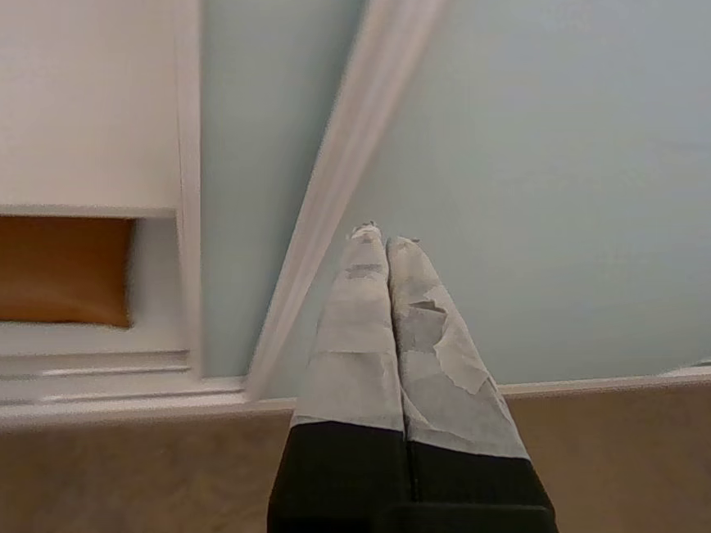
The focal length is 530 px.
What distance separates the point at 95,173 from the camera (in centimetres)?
49.4

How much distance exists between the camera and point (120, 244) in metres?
0.89

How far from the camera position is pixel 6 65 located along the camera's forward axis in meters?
0.52

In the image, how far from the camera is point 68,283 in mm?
794

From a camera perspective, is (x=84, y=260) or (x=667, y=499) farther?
(x=667, y=499)

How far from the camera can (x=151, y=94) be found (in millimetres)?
551

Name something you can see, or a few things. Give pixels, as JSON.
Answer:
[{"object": "door panel", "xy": [584, 161]}]

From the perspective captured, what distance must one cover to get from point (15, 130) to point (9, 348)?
48.6 cm

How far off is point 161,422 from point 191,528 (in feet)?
0.61

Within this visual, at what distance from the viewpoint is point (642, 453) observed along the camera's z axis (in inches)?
47.80

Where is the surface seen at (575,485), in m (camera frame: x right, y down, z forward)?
(0.469, 0.470, 1.126)

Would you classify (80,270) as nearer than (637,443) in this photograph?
Yes

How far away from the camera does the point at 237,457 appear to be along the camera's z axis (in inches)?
36.72

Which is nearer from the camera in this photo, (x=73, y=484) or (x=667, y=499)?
(x=73, y=484)

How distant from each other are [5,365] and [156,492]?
0.32m

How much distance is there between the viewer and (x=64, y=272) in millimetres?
797

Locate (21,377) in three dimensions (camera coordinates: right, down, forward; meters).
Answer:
(-0.537, 0.178, 0.813)

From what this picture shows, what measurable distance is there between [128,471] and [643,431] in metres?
1.13
